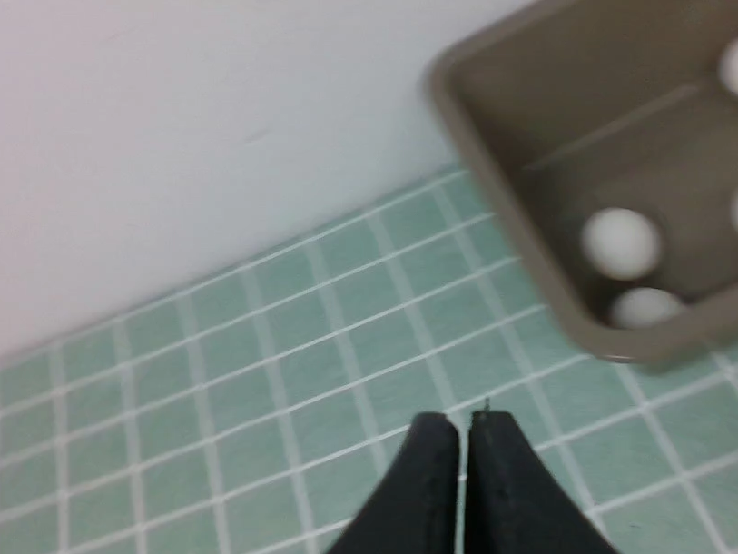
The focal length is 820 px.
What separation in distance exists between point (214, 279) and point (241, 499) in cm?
15.9

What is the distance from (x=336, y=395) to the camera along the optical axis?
0.477 m

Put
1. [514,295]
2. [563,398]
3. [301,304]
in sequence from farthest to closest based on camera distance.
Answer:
[301,304], [514,295], [563,398]

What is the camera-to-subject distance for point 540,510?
0.283 feet

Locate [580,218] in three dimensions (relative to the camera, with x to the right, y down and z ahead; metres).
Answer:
(0.125, -0.035, 0.476)

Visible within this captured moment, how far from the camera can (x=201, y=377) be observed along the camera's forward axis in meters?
0.522

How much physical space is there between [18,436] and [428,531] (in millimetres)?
528

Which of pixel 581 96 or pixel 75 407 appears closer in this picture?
pixel 581 96

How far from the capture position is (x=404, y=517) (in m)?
0.086

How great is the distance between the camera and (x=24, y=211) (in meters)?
0.475

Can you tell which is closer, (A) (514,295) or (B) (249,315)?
(A) (514,295)

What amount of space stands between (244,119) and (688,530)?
1.036 feet

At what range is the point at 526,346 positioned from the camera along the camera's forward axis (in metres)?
0.447

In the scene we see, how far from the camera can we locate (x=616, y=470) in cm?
39.3

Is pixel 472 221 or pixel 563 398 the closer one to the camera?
pixel 563 398

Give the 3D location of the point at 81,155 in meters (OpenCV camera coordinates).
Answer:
(-0.153, -0.065, 0.457)

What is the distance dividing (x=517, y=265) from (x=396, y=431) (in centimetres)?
12.0

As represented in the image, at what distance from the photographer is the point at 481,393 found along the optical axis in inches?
17.42

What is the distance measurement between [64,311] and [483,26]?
0.317 metres

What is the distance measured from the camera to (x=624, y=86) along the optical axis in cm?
49.0

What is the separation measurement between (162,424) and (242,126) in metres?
0.187

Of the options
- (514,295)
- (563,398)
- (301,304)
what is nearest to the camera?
(563,398)

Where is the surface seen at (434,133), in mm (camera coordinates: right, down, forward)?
(42, -92, 523)
